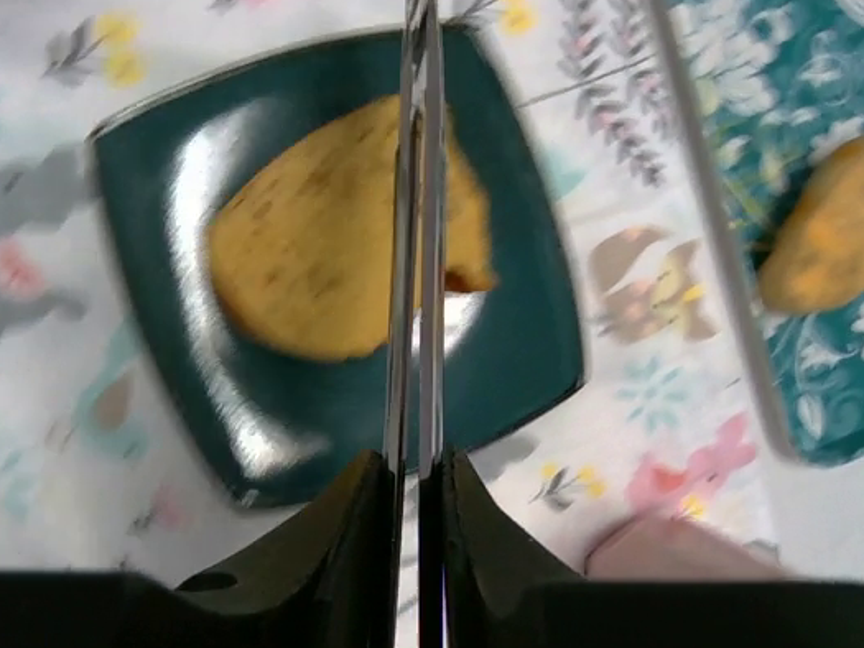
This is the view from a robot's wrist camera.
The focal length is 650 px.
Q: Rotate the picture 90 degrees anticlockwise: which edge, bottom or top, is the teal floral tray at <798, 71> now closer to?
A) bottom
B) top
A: B
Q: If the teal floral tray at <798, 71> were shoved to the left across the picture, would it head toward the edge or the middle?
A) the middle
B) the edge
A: A
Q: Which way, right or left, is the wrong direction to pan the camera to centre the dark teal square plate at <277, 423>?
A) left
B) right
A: B
